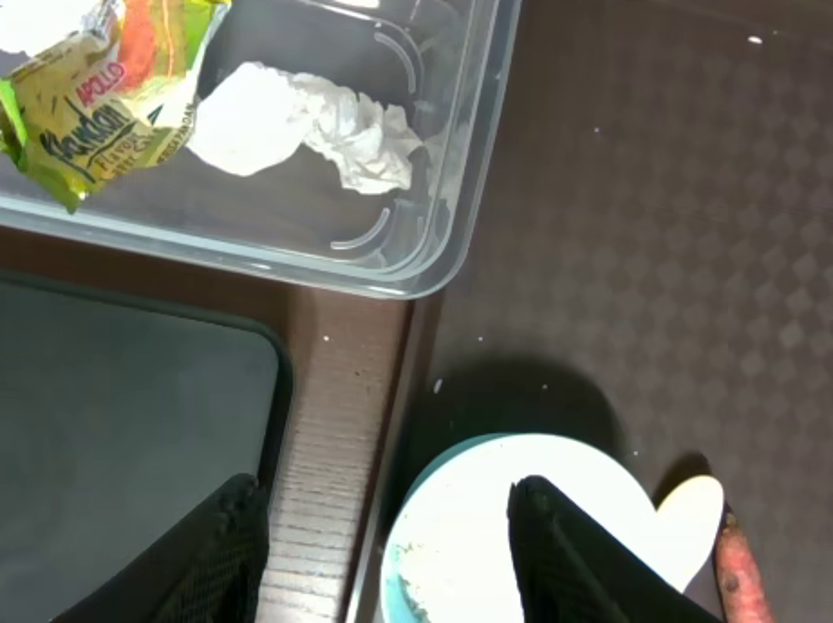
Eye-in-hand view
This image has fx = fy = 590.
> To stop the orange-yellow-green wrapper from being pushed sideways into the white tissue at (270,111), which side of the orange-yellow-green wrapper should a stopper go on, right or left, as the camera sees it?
Right.
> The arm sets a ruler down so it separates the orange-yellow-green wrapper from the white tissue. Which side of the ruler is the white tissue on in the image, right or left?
Right.
